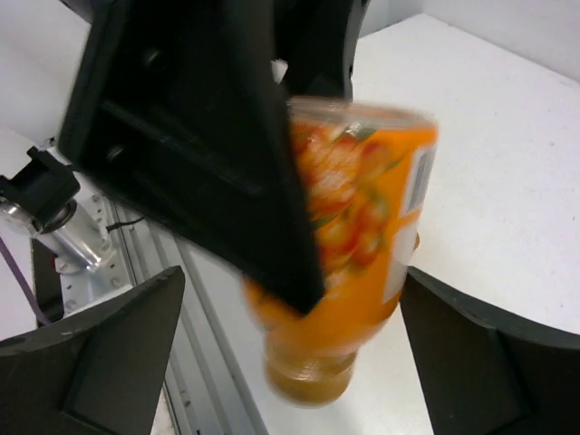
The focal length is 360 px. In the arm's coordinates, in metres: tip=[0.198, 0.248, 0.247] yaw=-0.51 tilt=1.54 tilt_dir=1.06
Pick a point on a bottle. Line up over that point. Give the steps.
Bottle: pixel (367, 213)
Spot straight below the gripper: (289, 275)
Error right in the image ≈ 0.029 m
Error up in the image ≈ -0.013 m (measured in the arm's xy plane; from this camera angle, the point appears above the landing spot)
Image right, in the arm's axes = (cos(yaw), sin(yaw)) = (cos(-0.51), sin(-0.51)) = (0.873, -0.488)
Image up, in the arm's axes = (-sin(yaw), cos(yaw)) = (0.488, 0.873)
Move = error right * image right + error up * image up = 0.029 * (0.873, -0.488) + (-0.013) * (0.488, 0.873) = (0.019, -0.026) m
New position = tip + move = (0.198, 0.248) + (0.019, -0.026) = (0.217, 0.222) m
Length of the move = sqrt(0.019^2 + (-0.026)^2) = 0.032 m
Lined up before moving (within 0.02 m)? 0.032 >= 0.02, so no
